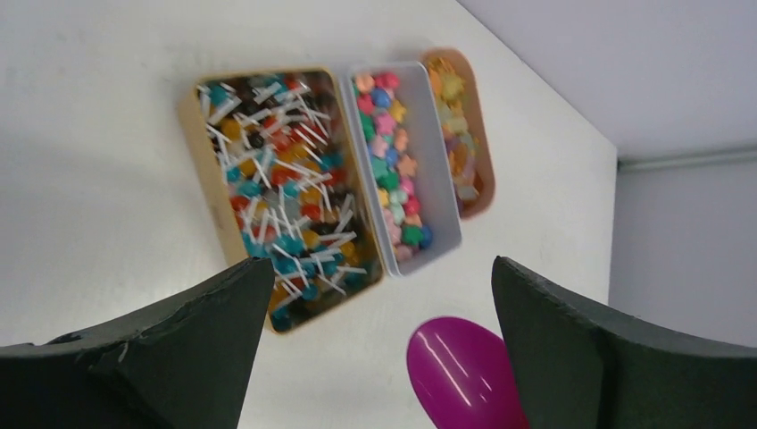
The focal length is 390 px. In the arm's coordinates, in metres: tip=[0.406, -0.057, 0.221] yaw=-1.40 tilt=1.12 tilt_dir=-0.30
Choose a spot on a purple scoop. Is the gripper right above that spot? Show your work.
Purple scoop: pixel (458, 361)
Spot straight below the gripper: (201, 250)
Gap right in the image: about 0.070 m
Gap up in the image: about -0.055 m
Image right, in the arm's axes = (cos(yaw), sin(yaw)) = (cos(-1.40), sin(-1.40)) = (0.170, -0.985)
Image up, in the arm's axes = (-sin(yaw), cos(yaw)) = (0.985, 0.170)
Move = gap right * image right + gap up * image up = 0.070 * (0.170, -0.985) + (-0.055) * (0.985, 0.170) = (-0.042, -0.078) m
New position = tip + move = (0.406, -0.057) + (-0.042, -0.078) = (0.364, -0.135) m
Length of the move = sqrt((-0.042)^2 + (-0.078)^2) = 0.089 m
Lined up (within 0.02 m)? 0.089 >= 0.02, so no
